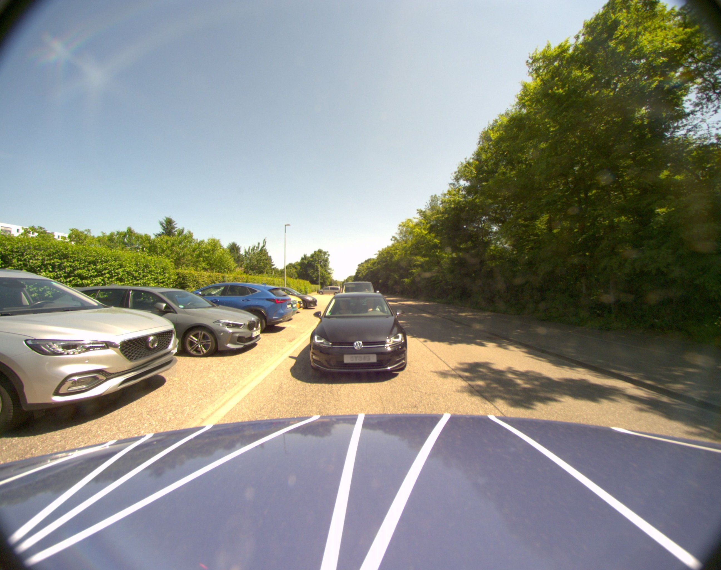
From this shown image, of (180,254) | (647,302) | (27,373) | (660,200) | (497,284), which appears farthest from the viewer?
(497,284)

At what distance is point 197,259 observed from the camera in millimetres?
14883

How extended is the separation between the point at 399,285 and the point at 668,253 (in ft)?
165

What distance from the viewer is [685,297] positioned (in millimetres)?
6964

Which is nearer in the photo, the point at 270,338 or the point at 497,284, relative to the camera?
the point at 270,338

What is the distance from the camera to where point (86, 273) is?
7625mm

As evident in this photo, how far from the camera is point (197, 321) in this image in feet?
17.5

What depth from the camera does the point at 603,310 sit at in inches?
432

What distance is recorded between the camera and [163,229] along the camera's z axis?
1861 inches

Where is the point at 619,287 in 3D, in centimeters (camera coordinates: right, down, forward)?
(1068, -1, 1052)

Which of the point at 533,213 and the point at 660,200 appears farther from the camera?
the point at 533,213

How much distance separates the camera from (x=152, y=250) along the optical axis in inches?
545

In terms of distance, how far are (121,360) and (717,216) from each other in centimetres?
1269

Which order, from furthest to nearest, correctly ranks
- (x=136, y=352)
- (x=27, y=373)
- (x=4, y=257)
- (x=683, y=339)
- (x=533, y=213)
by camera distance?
1. (x=533, y=213)
2. (x=683, y=339)
3. (x=4, y=257)
4. (x=136, y=352)
5. (x=27, y=373)

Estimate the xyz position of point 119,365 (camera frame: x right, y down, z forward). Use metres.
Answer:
(-2.81, 0.90, 2.93)

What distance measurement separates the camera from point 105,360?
2.78m

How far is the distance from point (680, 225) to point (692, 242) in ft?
2.97

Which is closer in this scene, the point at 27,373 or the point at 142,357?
the point at 27,373

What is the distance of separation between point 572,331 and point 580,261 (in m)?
3.02

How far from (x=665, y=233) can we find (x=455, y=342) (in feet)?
21.7

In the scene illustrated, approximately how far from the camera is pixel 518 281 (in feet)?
55.1

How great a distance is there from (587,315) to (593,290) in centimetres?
211

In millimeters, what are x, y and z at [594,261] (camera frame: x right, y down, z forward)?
(9011, -1009, 9821)
